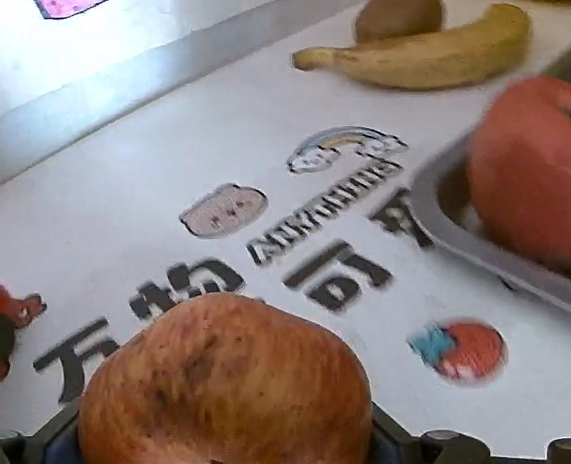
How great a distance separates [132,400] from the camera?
97mm

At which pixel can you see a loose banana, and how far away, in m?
(420,50), 0.314 m

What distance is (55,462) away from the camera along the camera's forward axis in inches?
3.64

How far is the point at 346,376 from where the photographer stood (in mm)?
105

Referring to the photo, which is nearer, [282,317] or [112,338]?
[282,317]

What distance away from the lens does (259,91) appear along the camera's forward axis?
0.36 meters

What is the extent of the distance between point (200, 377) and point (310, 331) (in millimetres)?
24

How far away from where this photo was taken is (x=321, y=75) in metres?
0.36

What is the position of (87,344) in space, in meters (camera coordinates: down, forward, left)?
(0.042, 0.210, 0.074)

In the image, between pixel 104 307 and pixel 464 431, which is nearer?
pixel 464 431

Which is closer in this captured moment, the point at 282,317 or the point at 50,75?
the point at 282,317

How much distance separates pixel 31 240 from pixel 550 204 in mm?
230

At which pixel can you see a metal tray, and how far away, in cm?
(491,228), 20.8 cm

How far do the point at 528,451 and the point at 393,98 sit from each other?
22.2 cm

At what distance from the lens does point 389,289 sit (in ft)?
0.69

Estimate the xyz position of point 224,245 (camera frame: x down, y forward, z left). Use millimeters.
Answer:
(5, 245, 25)

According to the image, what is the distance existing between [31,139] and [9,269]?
0.360ft

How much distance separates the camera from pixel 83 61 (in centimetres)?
32.5

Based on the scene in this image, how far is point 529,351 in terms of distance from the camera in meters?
0.18

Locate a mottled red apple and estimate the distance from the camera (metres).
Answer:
(224, 424), 0.093 metres
